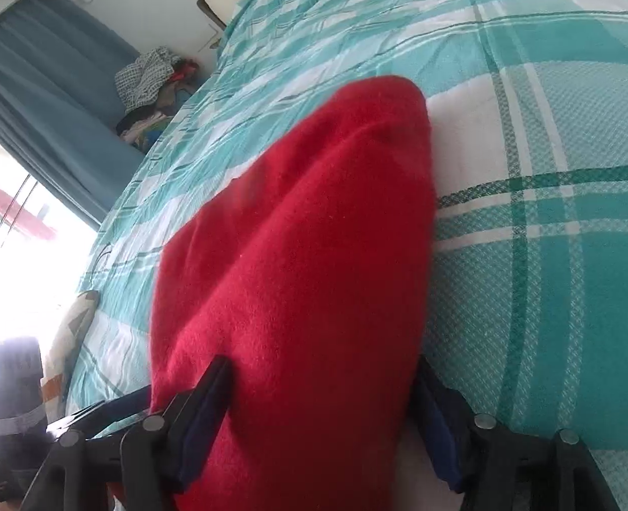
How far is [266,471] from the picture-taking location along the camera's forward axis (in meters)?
0.077

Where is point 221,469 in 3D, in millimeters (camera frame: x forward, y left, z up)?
(86, 33, -74)

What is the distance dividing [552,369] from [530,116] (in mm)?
104

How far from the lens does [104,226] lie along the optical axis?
88.6 centimetres

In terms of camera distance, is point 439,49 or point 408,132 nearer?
point 408,132

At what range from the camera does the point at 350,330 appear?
89 millimetres

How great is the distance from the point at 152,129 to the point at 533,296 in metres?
2.116

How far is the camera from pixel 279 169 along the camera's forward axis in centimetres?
15.5

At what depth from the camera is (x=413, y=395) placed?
0.287 feet

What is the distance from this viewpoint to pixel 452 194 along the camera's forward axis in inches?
4.46

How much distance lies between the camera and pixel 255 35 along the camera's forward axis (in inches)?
38.36

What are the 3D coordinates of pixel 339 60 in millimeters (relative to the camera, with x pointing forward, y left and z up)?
(279, -26, 205)

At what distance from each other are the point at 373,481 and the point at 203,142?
50.5 centimetres

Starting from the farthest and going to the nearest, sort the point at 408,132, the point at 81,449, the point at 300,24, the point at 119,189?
the point at 119,189 > the point at 300,24 > the point at 408,132 > the point at 81,449

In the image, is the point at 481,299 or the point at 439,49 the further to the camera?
the point at 439,49

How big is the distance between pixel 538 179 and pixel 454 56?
11.3cm

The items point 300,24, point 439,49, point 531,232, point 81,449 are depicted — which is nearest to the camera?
point 81,449

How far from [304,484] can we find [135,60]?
8.321ft

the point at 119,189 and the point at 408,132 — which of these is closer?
the point at 408,132

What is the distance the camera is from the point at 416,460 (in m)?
0.078

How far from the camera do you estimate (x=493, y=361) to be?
7.7 cm

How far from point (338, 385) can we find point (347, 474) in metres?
0.028

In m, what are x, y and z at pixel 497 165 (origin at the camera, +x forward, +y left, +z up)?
(0.104, -0.072, 0.037)
